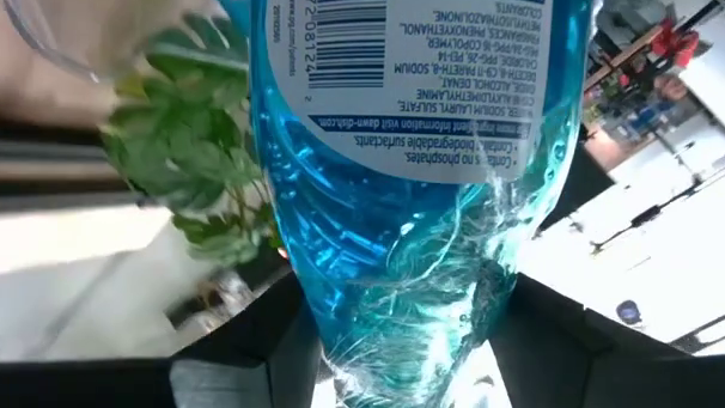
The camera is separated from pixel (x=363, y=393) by 8.4 centimeters.
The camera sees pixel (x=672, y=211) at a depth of 323.4 centimeters.
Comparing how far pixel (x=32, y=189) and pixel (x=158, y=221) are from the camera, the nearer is pixel (x=32, y=189).
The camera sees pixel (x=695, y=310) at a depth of 312.4 centimeters.
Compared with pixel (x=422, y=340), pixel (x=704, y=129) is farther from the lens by 309.1 centimeters.
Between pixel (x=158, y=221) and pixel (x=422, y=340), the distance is 42.0 centimeters.
